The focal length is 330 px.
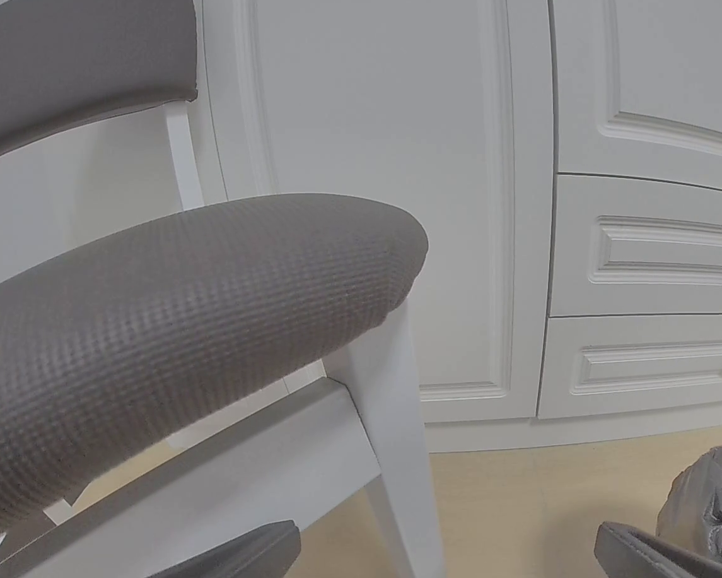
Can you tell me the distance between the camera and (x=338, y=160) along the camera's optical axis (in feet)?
1.276

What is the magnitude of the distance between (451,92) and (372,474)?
0.374 metres

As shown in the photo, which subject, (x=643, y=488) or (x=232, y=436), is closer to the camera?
(x=232, y=436)

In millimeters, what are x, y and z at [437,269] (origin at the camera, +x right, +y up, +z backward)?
(93, 26, -404)

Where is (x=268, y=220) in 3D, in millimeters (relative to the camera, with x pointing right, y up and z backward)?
(-20, 15, -73)

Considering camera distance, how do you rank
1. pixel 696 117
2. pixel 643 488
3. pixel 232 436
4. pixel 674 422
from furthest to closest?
1. pixel 674 422
2. pixel 643 488
3. pixel 696 117
4. pixel 232 436

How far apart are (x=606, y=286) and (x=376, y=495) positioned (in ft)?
1.300

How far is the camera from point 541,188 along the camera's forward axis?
0.340 meters

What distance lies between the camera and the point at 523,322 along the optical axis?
0.397 metres

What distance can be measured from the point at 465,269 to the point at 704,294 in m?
0.357

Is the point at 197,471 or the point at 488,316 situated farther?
the point at 488,316

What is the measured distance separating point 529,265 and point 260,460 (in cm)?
37.9

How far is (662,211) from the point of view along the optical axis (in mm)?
301

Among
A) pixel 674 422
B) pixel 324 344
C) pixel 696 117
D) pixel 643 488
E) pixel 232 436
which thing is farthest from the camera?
pixel 674 422

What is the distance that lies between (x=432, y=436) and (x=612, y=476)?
1.046 ft

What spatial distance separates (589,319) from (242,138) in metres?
0.503

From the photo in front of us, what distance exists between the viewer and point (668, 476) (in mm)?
316

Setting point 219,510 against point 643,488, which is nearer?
point 219,510

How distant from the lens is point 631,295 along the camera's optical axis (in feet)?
1.124

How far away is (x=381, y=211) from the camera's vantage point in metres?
0.093

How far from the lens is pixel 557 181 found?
332mm

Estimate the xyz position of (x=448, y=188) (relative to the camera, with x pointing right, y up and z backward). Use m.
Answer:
(0.095, 0.117, -0.369)

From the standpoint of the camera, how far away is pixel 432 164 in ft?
1.198
